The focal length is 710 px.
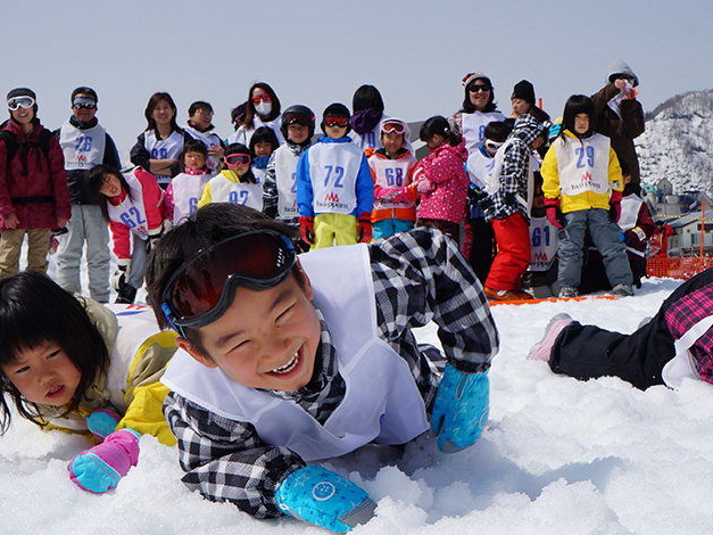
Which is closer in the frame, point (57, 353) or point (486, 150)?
point (57, 353)

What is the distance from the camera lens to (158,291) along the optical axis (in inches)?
57.3

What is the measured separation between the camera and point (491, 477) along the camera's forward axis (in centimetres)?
165

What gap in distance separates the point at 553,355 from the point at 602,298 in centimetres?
265

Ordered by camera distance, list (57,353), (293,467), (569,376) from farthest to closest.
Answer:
1. (569,376)
2. (57,353)
3. (293,467)

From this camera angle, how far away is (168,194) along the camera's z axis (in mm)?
6027

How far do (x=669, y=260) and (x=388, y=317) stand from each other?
12.2 meters

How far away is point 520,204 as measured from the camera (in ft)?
18.9

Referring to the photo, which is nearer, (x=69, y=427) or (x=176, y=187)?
(x=69, y=427)

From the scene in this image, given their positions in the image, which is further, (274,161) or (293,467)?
(274,161)

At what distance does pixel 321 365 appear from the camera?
1.56 meters

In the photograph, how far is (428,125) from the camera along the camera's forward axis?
19.8 feet

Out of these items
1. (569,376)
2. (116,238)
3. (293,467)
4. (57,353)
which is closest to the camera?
(293,467)

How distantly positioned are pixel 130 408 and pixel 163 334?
27 cm

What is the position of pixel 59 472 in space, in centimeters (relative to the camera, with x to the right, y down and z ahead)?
(-79, 55, 190)

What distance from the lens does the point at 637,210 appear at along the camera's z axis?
6.45 meters

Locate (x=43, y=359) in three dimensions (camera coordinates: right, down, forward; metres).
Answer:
(-0.88, 0.26, 2.00)

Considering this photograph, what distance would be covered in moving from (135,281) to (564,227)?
11.7 feet

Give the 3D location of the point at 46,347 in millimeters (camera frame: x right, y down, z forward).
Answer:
(-874, 225, 1995)

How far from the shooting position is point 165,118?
6195 mm

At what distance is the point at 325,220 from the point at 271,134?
1.56m

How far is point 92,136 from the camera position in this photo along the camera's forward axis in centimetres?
568

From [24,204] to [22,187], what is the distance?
5.0 inches
